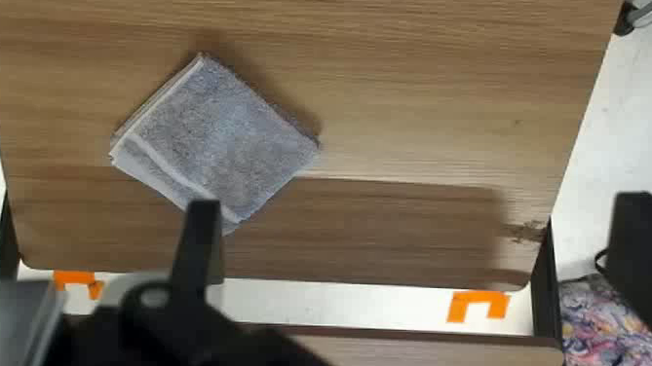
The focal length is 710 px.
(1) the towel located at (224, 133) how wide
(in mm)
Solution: 166mm
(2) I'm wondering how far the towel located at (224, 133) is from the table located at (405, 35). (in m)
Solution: 0.205m
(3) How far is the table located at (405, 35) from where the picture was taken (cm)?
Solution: 69.3cm
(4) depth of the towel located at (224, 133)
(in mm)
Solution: 725mm
